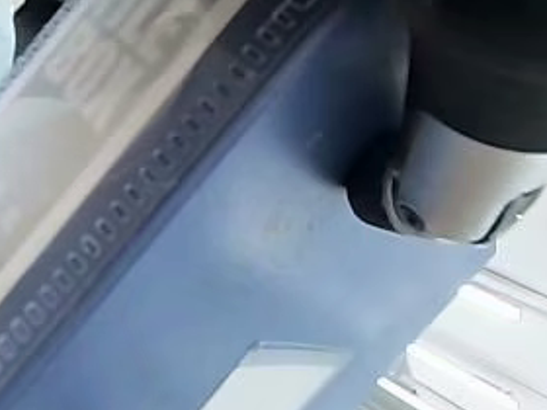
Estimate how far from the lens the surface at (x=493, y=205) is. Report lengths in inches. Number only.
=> 3.9
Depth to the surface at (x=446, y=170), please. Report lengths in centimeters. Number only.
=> 9.5
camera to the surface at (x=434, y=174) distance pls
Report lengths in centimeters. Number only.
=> 9.7
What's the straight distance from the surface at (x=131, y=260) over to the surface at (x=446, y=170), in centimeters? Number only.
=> 4.8
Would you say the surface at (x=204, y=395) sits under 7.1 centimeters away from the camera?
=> No
